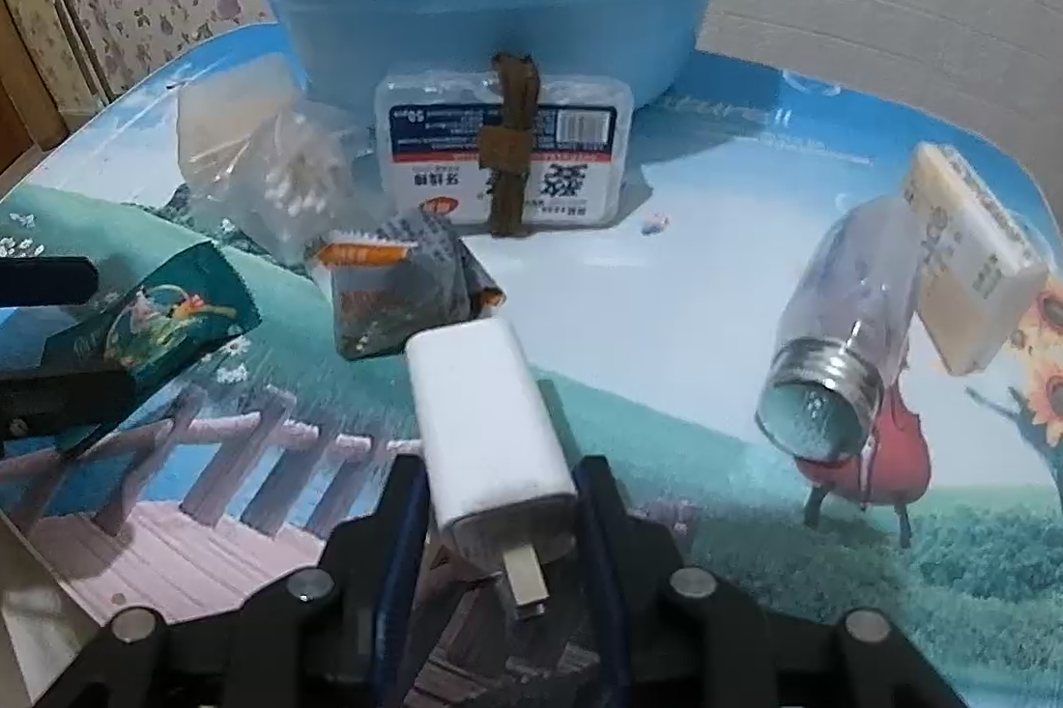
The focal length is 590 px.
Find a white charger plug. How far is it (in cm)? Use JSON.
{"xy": [492, 427], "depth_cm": 10.5}
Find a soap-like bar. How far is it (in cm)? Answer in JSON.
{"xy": [972, 265], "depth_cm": 13.4}
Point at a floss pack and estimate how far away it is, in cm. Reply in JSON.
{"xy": [430, 156], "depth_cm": 18.0}
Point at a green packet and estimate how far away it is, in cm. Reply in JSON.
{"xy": [159, 333], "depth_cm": 16.9}
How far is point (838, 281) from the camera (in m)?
0.14
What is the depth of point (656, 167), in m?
0.23
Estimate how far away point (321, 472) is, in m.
0.15
